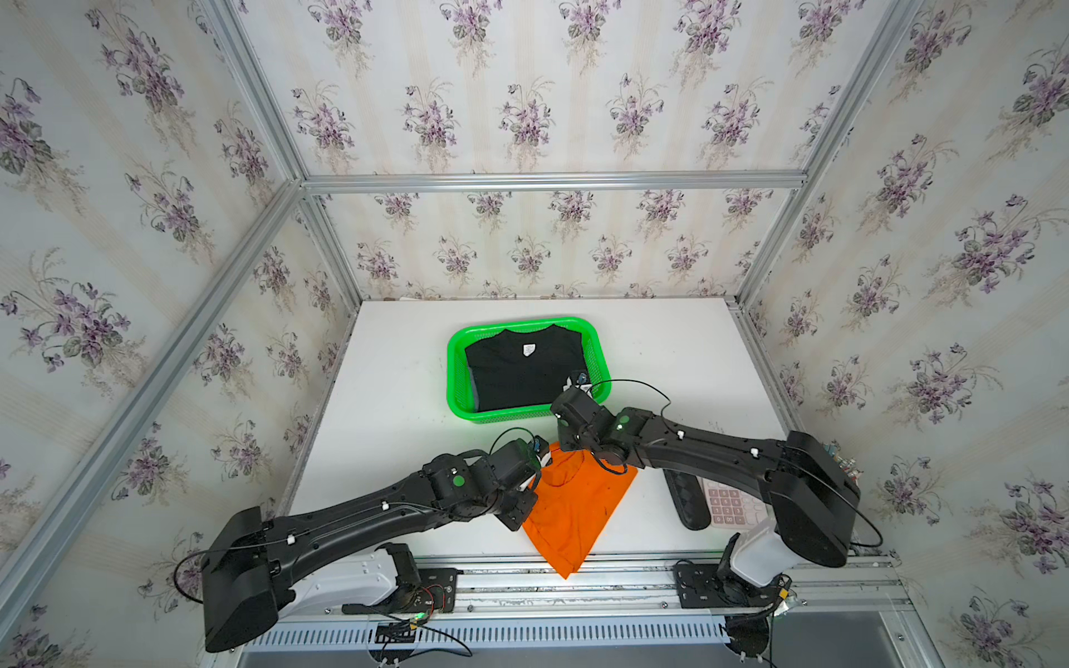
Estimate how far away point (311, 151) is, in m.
0.929
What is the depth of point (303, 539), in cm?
43.2
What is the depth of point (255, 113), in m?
0.822
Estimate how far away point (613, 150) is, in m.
0.946
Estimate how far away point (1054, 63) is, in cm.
54.8
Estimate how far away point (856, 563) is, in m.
0.786
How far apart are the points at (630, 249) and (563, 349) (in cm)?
36.1
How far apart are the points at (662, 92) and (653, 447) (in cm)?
73.4
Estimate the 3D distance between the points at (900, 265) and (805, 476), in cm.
54.7
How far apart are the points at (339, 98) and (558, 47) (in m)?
0.460
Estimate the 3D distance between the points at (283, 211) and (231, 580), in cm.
71.0
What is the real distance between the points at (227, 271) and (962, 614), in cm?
136.8
